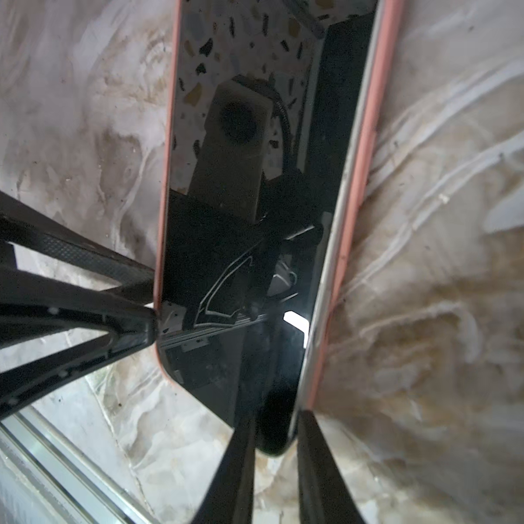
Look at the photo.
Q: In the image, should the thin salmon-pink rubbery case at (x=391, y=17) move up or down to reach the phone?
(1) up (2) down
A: 2
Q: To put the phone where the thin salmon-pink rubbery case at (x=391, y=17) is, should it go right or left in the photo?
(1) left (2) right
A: 2
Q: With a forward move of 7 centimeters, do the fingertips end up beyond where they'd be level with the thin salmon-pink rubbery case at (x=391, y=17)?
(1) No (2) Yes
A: 2
